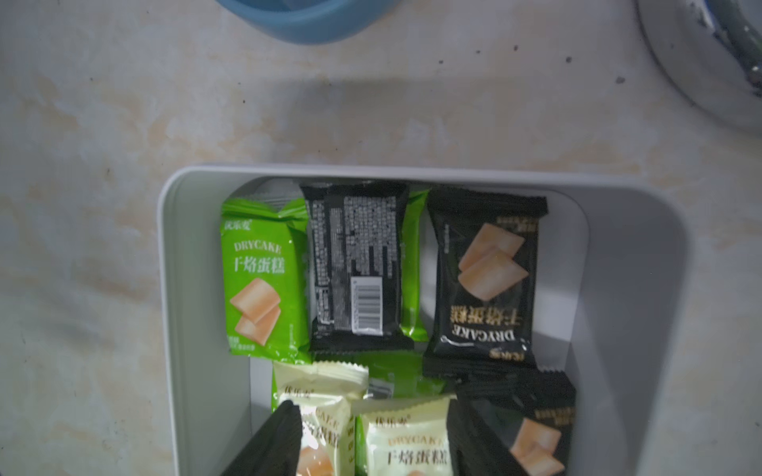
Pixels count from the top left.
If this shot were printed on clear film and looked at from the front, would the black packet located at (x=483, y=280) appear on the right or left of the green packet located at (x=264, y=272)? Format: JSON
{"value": "right"}
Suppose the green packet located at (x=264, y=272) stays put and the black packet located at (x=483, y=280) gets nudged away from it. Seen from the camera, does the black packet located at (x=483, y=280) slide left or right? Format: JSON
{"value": "right"}
